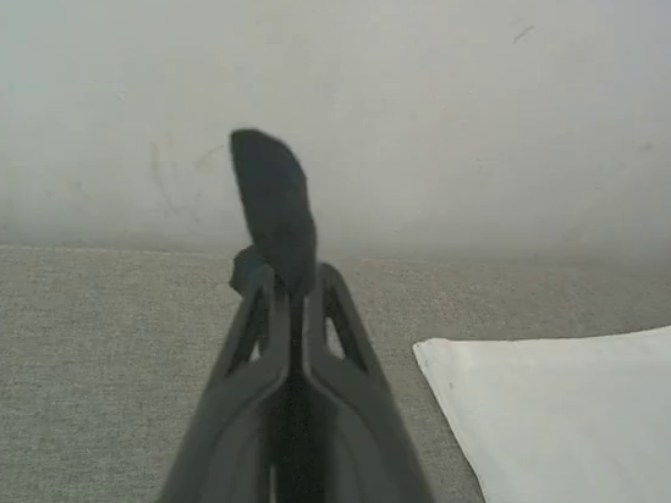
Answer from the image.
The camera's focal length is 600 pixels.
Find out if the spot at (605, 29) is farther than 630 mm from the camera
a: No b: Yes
a
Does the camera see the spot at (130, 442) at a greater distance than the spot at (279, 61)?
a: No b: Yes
a
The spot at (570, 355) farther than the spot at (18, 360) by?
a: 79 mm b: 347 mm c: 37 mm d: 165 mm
a
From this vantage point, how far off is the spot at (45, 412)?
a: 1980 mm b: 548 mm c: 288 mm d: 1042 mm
c
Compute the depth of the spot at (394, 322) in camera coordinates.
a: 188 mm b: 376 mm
b
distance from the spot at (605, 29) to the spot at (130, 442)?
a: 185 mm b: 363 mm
b
